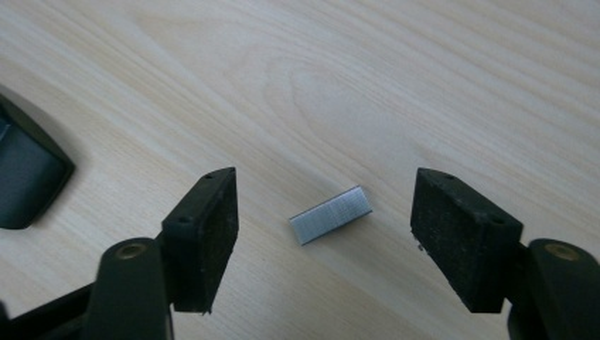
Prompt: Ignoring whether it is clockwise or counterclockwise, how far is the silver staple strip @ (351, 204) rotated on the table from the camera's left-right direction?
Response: 26°

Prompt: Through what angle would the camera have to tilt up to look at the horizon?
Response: 82°

